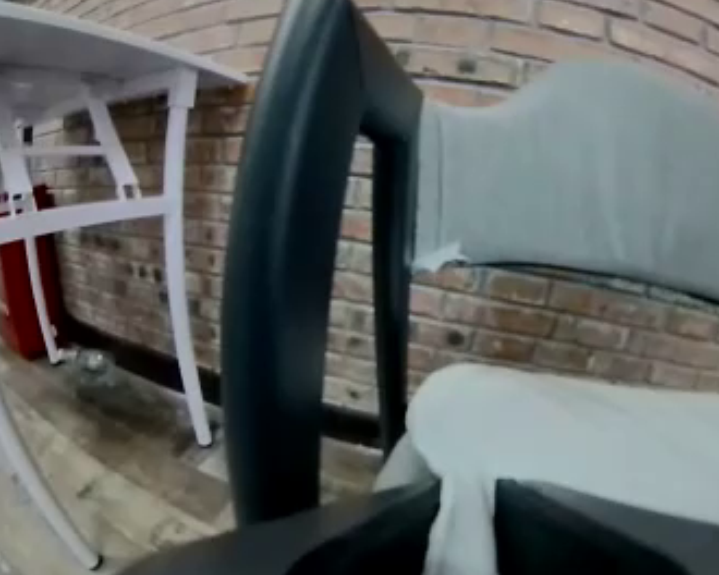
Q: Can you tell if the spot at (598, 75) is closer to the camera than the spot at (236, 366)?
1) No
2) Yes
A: 1
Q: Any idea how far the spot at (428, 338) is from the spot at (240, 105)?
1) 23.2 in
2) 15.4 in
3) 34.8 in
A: 1
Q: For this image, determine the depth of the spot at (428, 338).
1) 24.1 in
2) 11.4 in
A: 1
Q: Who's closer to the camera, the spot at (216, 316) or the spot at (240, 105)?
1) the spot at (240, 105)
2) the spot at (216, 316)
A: 1
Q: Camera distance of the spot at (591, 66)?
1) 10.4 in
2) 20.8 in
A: 1
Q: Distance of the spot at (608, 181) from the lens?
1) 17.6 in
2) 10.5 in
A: 2
